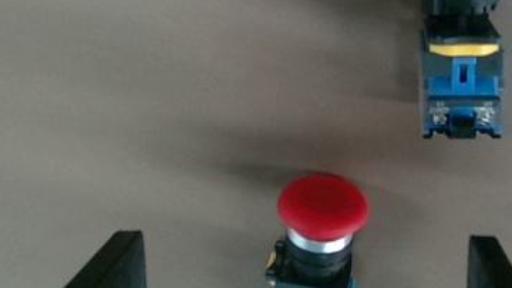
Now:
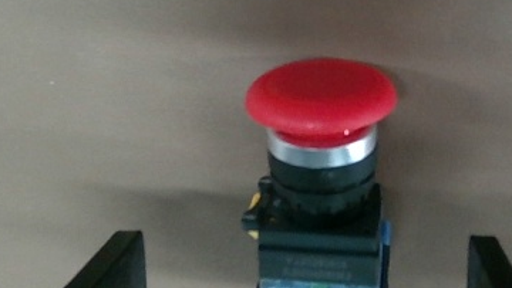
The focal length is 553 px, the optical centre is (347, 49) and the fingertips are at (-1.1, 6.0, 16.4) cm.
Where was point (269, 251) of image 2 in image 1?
out of view
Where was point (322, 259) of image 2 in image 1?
out of view
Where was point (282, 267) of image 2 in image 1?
out of view
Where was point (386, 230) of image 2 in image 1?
[352, 285]
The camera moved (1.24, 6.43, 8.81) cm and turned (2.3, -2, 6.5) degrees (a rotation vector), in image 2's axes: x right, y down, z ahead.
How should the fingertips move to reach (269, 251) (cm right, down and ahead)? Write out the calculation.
In image 1: out of view, so can't triangulate
Estimated depth ≈ 14.4 cm
Right of the camera = (x - centre x) × depth / focal length = (269 - 347) × 14.4 / 553 = -2.0 cm
Down from the camera = (y - centre y) × depth / focal length = (251 - 49) × 14.4 / 553 = 5.3 cm
From the fingertips = (right, down, depth) - fingertips = (-2.0, 5.3, 14.4) - (-1.1, 6.0, 16.4) = (-0.9, -0.7, -2.0) cm
Between the fingers? yes
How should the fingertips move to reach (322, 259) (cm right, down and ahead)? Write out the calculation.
In image 1: out of view, so can't triangulate
Estimated depth ≈ 14.3 cm
Right of the camera = (x - centre x) × depth / focal length = (322 - 347) × 14.3 / 553 = -0.6 cm
Down from the camera = (y - centre y) × depth / focal length = (259 - 49) × 14.3 / 553 = 5.4 cm
From the fingertips = (right, down, depth) - fingertips = (-0.6, 5.4, 14.3) - (-1.1, 6.0, 16.4) = (0.5, -0.6, -2.1) cm
Between the fingers? yes
